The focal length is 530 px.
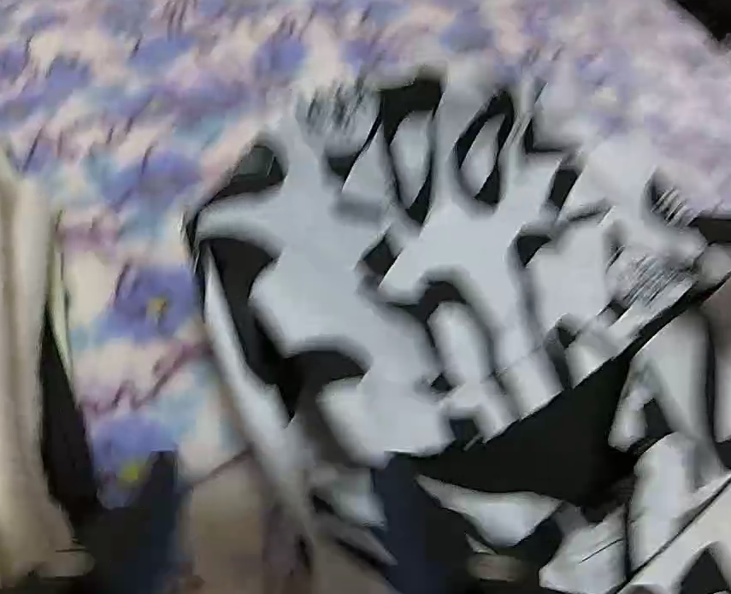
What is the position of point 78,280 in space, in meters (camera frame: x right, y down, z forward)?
(-0.134, -0.009, 0.222)

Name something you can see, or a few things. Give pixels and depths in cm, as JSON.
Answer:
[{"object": "flowered bedspread", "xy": [190, 38], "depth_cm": 33.4}]

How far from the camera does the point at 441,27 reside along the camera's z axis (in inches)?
15.63

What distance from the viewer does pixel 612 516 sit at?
0.197 m

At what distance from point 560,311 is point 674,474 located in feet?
0.327

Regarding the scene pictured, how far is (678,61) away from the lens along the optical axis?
49.5 centimetres

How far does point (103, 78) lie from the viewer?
0.977 ft

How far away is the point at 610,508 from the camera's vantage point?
0.652ft

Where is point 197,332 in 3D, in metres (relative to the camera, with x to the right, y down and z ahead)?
(-0.073, 0.015, 0.221)

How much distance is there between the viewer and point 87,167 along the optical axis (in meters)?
0.258

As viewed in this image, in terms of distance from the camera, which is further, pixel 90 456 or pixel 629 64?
pixel 629 64

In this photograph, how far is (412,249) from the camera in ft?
0.794

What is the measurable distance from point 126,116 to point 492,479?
278 millimetres

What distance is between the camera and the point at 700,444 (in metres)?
0.224

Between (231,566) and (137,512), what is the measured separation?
11.2 centimetres

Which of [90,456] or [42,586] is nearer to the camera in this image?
[42,586]

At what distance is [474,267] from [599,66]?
0.322 metres

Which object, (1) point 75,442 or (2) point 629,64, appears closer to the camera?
(1) point 75,442
